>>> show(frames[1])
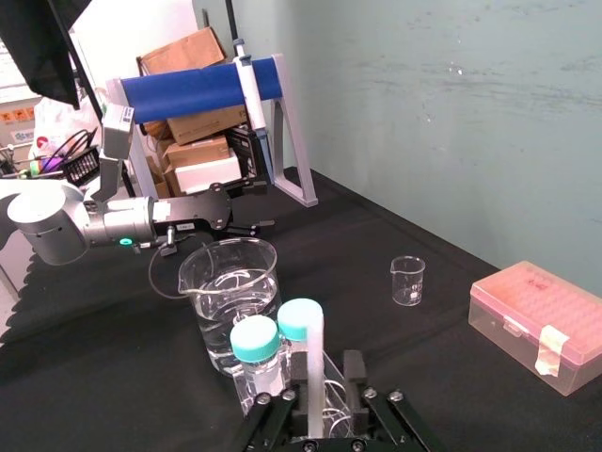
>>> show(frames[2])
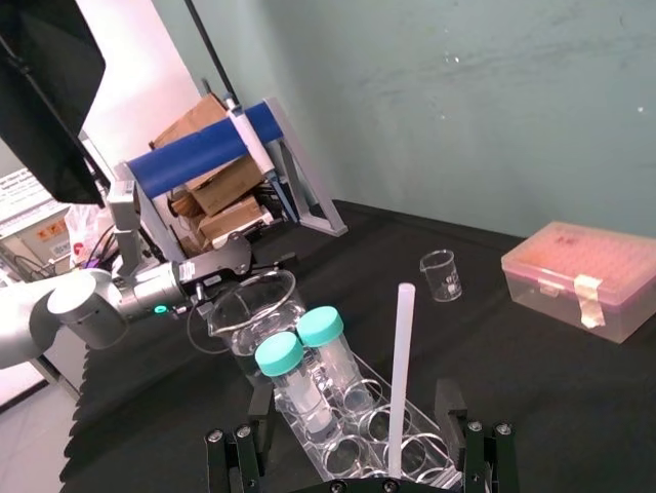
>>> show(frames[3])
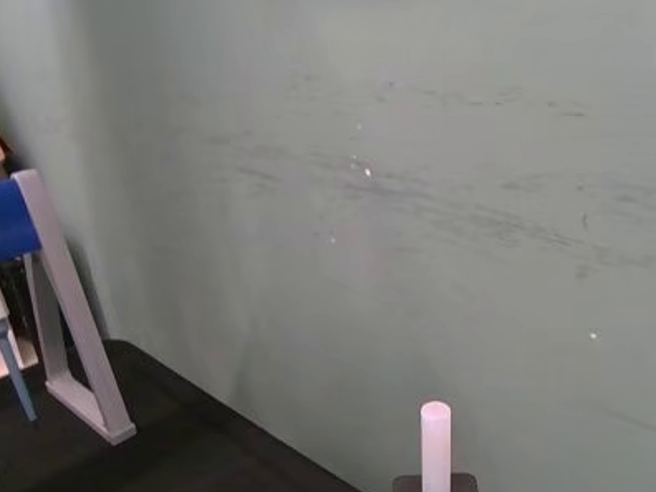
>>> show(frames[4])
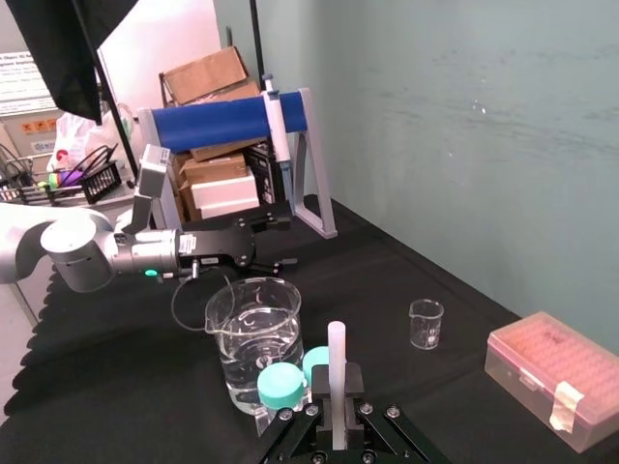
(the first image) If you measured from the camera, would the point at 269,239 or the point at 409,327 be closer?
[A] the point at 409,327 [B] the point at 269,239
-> [A] the point at 409,327
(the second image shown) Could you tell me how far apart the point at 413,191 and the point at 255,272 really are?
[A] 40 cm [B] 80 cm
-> [B] 80 cm
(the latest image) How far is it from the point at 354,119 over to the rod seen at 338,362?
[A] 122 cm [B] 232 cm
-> [A] 122 cm
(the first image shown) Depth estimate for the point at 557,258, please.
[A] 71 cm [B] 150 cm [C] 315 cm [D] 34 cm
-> [A] 71 cm
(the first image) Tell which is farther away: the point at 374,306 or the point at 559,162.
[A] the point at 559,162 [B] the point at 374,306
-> [A] the point at 559,162
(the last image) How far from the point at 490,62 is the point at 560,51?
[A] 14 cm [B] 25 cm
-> [A] 14 cm
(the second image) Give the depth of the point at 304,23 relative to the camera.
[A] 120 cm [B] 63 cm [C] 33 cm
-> [A] 120 cm
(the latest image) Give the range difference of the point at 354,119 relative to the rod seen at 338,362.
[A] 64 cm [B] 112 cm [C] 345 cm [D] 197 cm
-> [B] 112 cm
